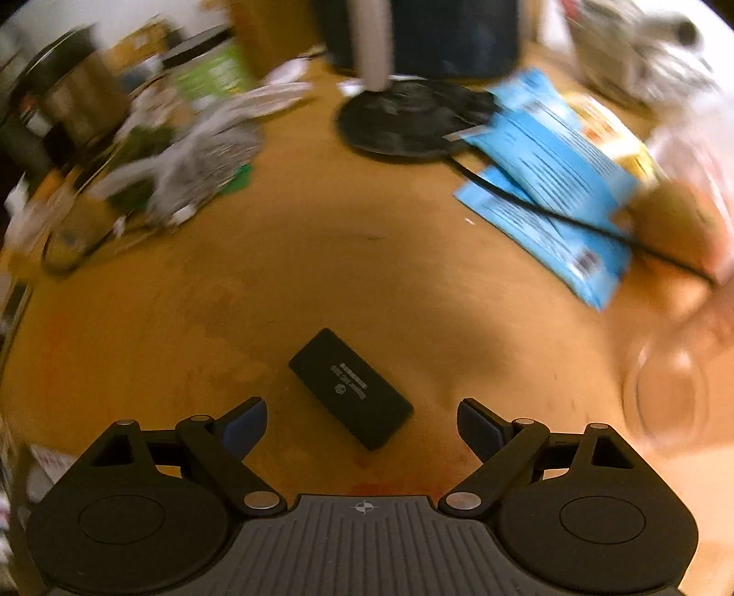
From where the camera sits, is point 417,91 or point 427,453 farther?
point 417,91

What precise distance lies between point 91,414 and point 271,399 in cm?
17.4

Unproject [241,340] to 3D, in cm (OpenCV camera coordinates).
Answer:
(-8.3, 1.2, 21.4)

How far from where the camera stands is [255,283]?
0.755ft

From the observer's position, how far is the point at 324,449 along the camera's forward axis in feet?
0.591

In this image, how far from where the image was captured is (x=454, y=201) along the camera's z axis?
9.22 inches

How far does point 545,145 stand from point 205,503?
28.8cm

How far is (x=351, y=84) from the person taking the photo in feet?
0.990

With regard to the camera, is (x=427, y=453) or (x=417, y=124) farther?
(x=417, y=124)

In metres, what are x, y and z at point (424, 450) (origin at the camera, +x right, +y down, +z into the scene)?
(0.030, 0.068, 0.173)

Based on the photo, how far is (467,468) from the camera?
6.50 inches

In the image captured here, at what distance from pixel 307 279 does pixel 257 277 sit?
3.9 centimetres

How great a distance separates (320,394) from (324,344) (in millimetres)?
29

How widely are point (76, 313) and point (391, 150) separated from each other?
333 millimetres

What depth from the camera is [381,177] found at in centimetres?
25.3

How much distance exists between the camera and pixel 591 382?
171mm

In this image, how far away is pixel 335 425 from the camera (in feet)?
0.607

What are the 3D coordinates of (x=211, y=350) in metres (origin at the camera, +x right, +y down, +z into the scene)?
(-0.105, 0.018, 0.214)

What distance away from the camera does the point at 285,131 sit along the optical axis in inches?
11.50

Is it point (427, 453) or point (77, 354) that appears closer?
point (427, 453)

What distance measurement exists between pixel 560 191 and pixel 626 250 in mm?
66
